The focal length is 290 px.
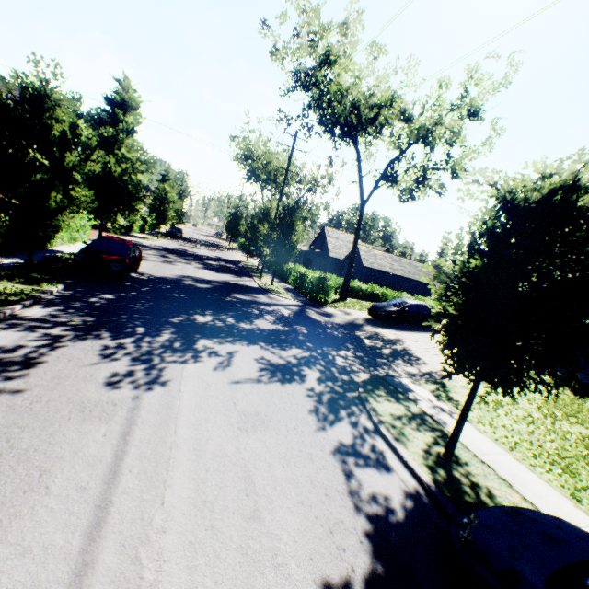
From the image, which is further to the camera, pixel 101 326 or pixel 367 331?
pixel 367 331

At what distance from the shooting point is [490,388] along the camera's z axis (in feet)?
20.9

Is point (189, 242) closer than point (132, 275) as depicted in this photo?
No

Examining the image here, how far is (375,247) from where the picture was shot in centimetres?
6006

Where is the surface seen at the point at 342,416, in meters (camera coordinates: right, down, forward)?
(1.15, 2.89, 6.98)

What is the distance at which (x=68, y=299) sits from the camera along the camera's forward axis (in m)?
9.59

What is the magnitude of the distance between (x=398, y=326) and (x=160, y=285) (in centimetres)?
1401

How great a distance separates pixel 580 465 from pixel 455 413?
9.81ft

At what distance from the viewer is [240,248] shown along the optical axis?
197 ft

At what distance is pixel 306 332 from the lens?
42.8 ft

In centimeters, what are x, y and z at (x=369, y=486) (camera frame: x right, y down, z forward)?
(128, 327, 502)

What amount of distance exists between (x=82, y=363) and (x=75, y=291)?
18.5ft

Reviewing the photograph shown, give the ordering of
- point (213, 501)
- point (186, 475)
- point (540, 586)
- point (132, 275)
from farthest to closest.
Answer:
point (132, 275), point (186, 475), point (213, 501), point (540, 586)

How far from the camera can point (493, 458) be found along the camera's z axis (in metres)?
6.76

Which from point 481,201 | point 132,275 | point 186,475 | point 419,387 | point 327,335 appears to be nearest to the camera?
point 186,475

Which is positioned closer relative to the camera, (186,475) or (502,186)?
(186,475)

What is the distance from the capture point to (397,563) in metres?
3.81

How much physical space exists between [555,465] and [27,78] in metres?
17.4

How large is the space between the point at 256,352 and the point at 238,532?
5804 millimetres

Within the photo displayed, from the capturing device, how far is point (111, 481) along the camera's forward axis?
3.85 m

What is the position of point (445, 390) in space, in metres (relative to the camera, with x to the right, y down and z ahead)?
(5.45, 3.46, 10.60)

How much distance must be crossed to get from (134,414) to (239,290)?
13.4m

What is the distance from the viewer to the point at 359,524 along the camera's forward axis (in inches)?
167
